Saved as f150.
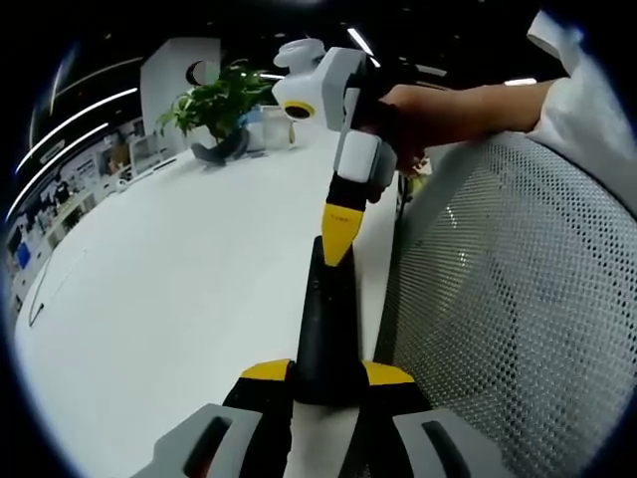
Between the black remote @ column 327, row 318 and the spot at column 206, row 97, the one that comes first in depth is the black remote @ column 327, row 318.
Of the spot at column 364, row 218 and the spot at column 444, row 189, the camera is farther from the spot at column 364, row 218.
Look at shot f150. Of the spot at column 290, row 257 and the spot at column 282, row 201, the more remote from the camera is the spot at column 282, row 201.
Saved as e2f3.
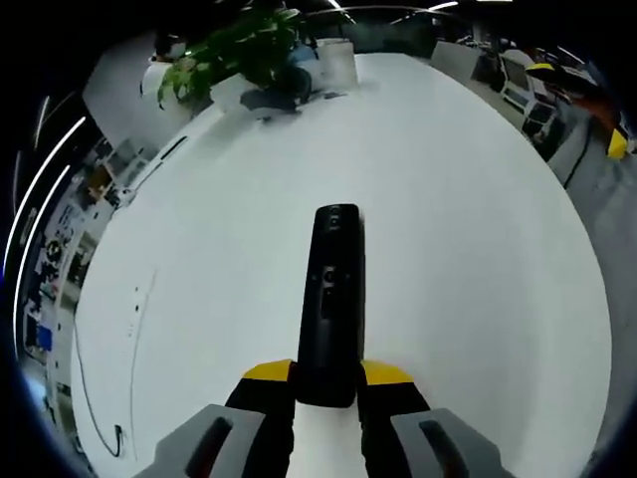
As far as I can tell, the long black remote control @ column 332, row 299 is 14.4 cm from the camera.
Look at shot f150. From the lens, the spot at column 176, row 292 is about 16.6 cm away.
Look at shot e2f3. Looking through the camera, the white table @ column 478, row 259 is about 14.7 cm away.
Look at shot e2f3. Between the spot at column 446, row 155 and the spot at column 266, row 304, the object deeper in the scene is the spot at column 446, row 155.
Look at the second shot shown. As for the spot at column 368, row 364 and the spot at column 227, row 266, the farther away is the spot at column 227, row 266.
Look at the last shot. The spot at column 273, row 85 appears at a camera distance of 35.6 cm.
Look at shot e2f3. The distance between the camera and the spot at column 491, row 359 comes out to 10.7 cm.
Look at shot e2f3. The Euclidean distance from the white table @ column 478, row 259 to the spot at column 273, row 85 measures 51.0 cm.
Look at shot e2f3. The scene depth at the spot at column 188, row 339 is 16.3 cm.
